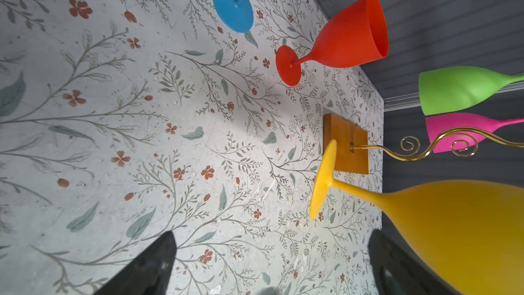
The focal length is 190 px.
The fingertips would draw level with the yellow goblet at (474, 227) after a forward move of 2.0 cm.
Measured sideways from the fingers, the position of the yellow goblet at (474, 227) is 12.8 cm right.
